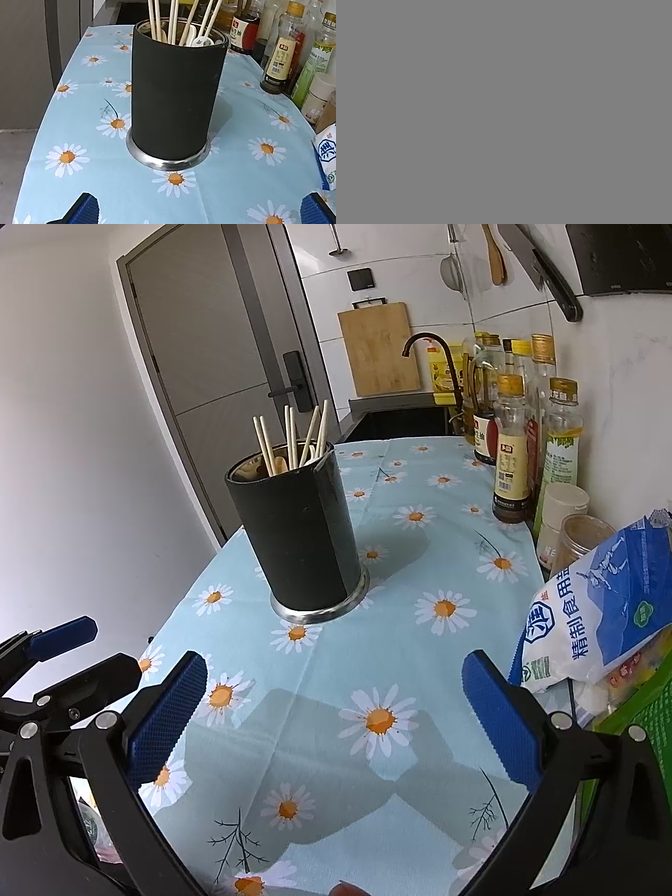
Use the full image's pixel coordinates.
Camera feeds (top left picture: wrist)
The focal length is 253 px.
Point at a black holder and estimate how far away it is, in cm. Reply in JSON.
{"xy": [178, 94], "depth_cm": 26.1}
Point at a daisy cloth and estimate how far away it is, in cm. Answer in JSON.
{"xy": [241, 106], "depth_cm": 46.9}
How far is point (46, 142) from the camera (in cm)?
31.4
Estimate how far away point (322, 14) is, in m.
0.442
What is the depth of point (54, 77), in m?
1.284
